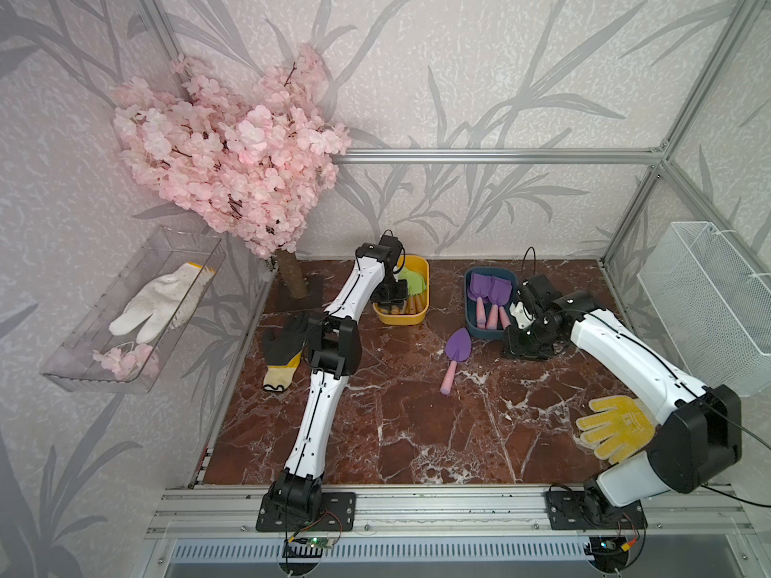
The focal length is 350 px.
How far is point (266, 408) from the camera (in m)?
0.903
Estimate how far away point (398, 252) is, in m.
0.936
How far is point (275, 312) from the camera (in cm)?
109.0
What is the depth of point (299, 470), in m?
0.660
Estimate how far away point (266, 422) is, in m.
0.878
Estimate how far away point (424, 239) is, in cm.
122.0
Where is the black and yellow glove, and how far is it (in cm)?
(277, 327), 105.7 cm
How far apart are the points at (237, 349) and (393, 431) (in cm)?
55.2
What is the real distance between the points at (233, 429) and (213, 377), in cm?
17.4
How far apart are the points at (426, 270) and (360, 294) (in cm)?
41.5
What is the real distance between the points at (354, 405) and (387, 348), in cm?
18.3
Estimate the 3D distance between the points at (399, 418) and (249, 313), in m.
0.619
